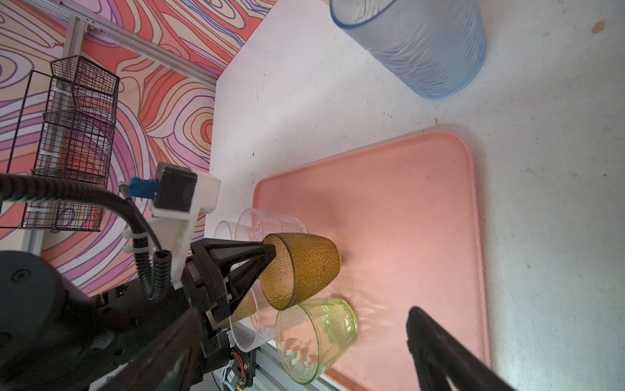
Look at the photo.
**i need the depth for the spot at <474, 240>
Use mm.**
192mm from the camera.

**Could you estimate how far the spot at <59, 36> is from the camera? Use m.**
It's roughly 0.578m from the lens.

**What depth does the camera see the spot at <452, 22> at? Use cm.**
14.9cm, roughly.

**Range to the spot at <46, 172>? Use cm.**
That's 49.9cm.

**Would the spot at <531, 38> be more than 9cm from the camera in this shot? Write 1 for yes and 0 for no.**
1

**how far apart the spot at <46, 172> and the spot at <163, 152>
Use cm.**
Close to 27.0cm.

